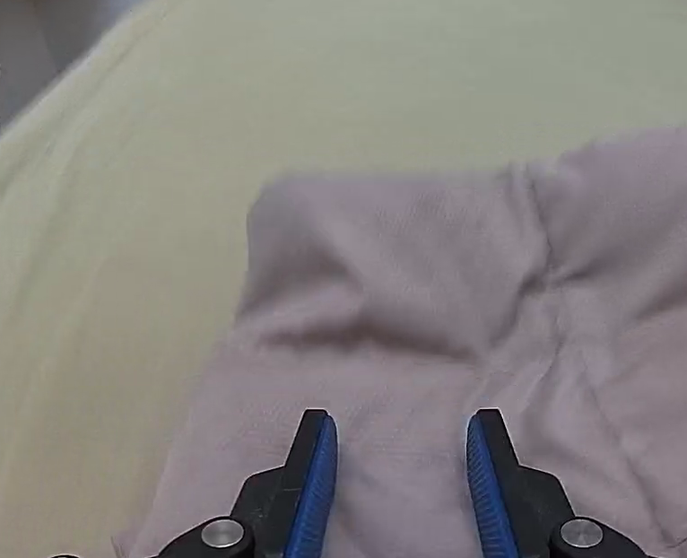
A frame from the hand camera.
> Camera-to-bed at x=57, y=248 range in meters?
0.306 m
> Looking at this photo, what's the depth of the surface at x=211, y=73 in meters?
0.473 m
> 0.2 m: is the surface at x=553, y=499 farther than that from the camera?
no
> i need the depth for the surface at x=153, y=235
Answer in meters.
0.296 m
